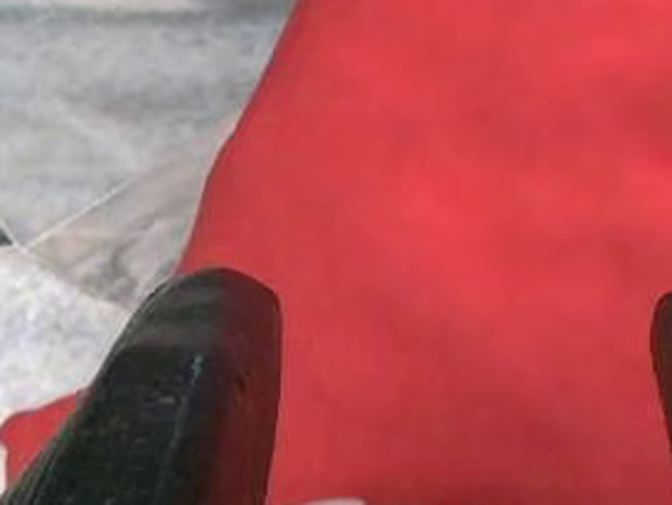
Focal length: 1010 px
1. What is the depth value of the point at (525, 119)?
Roughly 0.250 metres from the viewpoint.
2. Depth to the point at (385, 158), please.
Maybe 0.279 metres.
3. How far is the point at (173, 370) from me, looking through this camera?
I'd estimate 0.074 metres.
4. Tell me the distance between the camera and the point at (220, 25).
0.676 metres from the camera.
